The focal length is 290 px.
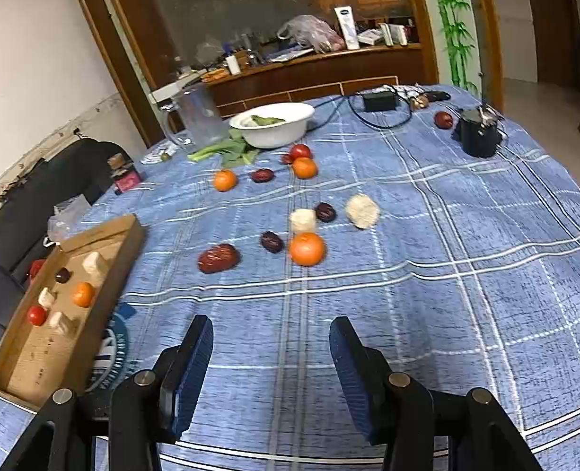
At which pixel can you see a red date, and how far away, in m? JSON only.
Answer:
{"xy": [218, 257], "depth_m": 0.288}

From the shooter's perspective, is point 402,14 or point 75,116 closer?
point 402,14

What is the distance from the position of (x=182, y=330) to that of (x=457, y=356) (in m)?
0.231

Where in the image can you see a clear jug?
(198, 115)

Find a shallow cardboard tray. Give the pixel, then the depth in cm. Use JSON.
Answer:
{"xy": [38, 375], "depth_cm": 22.7}

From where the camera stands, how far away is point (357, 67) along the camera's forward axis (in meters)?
0.858

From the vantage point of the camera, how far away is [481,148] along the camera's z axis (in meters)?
0.325

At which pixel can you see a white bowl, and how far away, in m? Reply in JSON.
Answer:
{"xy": [274, 126], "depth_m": 0.441}

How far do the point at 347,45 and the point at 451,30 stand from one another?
1.386ft

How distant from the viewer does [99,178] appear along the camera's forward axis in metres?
1.186

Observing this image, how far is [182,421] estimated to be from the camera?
6.3 centimetres

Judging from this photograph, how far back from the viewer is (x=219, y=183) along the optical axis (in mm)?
421

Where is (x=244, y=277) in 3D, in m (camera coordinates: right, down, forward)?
(-0.045, 0.041, 0.284)

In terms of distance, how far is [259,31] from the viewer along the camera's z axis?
1004 mm

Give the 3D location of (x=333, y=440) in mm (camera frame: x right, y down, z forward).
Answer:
(30, 127, 148)

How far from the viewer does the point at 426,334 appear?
0.616 feet

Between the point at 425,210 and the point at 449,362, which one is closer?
the point at 449,362

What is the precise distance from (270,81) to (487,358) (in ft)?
3.504

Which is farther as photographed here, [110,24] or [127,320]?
[110,24]

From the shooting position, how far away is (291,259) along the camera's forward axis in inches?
11.18

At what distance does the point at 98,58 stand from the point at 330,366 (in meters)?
2.013
